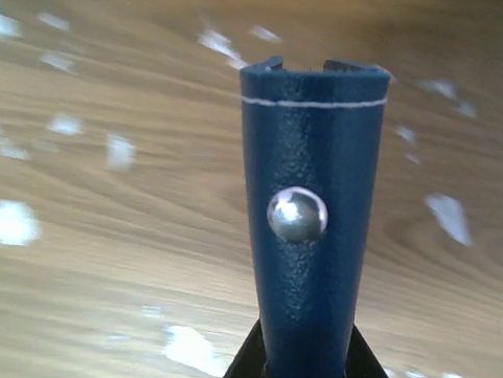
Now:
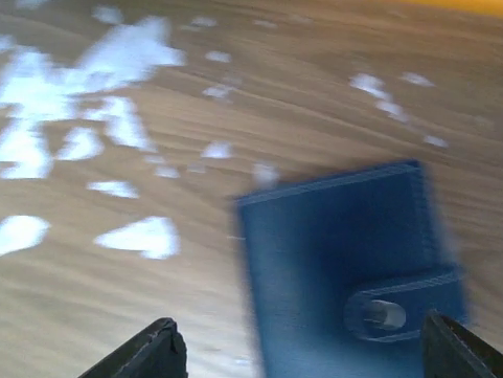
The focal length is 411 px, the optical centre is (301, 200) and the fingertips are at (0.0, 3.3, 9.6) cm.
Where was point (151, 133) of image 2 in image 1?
out of view
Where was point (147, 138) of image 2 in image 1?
out of view
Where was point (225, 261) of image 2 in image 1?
[86, 238]
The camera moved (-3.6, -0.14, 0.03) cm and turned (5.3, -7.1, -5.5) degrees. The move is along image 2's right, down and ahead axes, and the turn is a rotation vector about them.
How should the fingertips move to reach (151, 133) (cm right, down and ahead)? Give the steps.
Same point in image 1: out of view, so can't triangulate
Depth by eye ≈ 18.2 cm
Right of the camera = (x - centre x) · depth / focal length = (151 - 301) · 18.2 / 411 = -6.6 cm
Down from the camera = (y - centre y) · depth / focal length = (133 - 200) · 18.2 / 411 = -3.0 cm
Offset = (right, down, depth) - fingertips = (-6.6, -3.0, 18.2) - (0.0, 3.3, 9.6) = (-6.6, -6.3, 8.6) cm
Between the fingers? no
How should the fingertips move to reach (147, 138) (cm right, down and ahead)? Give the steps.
Same point in image 1: out of view, so can't triangulate
Depth by eye ≈ 18.2 cm
Right of the camera = (x - centre x) · depth / focal length = (147 - 301) · 18.2 / 411 = -6.8 cm
Down from the camera = (y - centre y) · depth / focal length = (138 - 200) · 18.2 / 411 = -2.7 cm
Offset = (right, down, depth) - fingertips = (-6.8, -2.7, 18.2) - (0.0, 3.3, 9.6) = (-6.8, -6.0, 8.6) cm
Between the fingers? no
